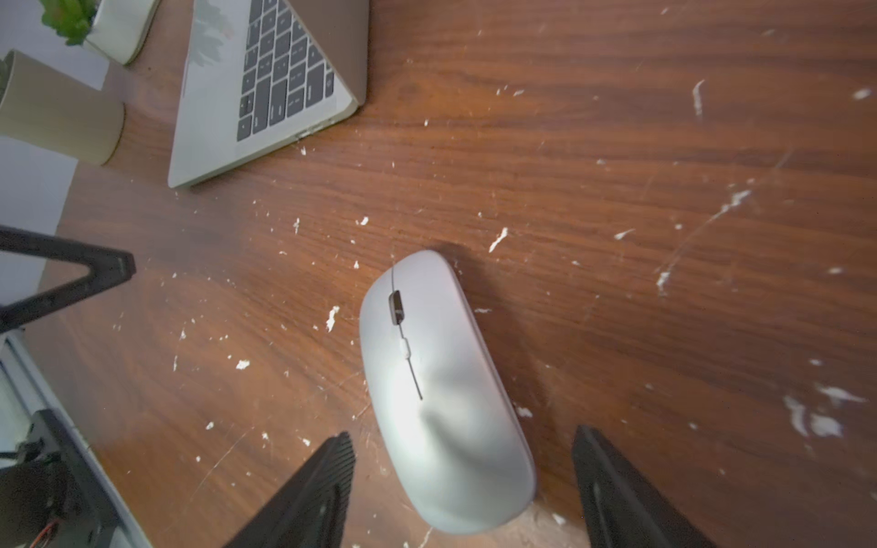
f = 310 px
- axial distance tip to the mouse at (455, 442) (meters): 0.013
